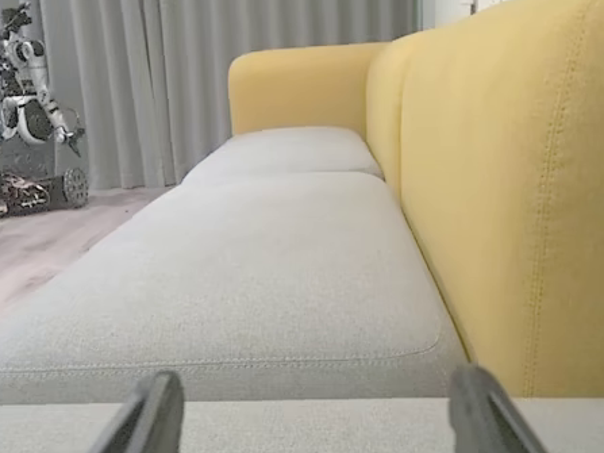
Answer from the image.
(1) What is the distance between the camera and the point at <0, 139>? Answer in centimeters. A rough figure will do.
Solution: 335 centimeters from the camera.
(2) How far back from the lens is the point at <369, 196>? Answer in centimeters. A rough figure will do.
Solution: About 137 centimeters from the camera.
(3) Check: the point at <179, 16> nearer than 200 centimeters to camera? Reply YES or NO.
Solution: NO
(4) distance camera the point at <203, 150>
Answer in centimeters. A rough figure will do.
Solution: Maybe 388 centimeters.
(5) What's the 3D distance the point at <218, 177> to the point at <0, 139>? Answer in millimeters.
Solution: ~2113 millimeters
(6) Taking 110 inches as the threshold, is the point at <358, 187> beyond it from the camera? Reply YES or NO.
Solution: NO
